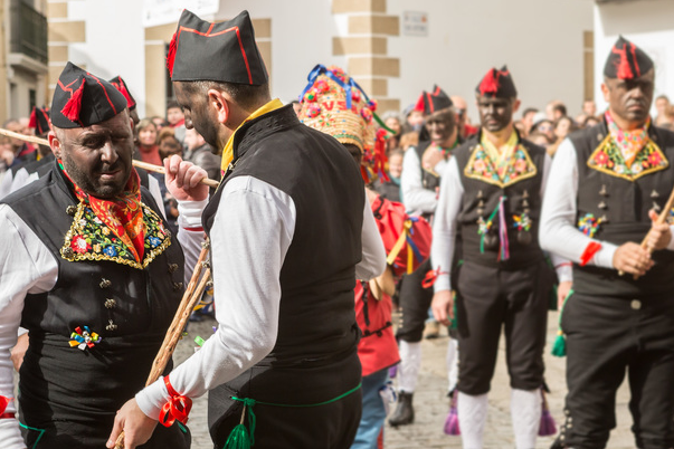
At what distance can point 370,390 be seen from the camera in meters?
5.45

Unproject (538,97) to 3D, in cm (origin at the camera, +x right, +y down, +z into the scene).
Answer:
(334, -210, 2217)

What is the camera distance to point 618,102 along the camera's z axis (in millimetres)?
5543

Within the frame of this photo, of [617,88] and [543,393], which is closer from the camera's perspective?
[617,88]

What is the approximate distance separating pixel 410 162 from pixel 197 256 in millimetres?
5149

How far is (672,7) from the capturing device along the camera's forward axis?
20.1 meters

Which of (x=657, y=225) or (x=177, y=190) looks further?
(x=657, y=225)

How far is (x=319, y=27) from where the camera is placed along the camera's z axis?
20.8 m

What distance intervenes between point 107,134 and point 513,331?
371 cm

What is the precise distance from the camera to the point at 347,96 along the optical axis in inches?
208

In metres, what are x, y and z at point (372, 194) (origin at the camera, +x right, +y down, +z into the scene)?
(0.15, -0.13, 5.73)

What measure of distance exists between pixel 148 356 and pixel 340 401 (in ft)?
2.01

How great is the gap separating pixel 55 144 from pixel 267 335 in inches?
44.1

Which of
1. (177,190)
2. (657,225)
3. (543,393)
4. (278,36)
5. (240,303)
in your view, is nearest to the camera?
(240,303)

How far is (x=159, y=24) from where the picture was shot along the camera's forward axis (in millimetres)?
19861

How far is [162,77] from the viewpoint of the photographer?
21.3 meters

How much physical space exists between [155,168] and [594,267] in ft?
6.93

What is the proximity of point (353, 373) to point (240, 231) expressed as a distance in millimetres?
698

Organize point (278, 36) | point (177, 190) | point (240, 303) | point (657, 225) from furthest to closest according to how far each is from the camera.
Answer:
point (278, 36) > point (657, 225) > point (177, 190) > point (240, 303)

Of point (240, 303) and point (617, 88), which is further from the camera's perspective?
point (617, 88)

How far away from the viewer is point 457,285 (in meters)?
7.46

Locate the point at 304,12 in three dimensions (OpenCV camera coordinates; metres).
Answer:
(-0.50, -3.27, 20.75)

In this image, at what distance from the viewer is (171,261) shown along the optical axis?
13.5ft
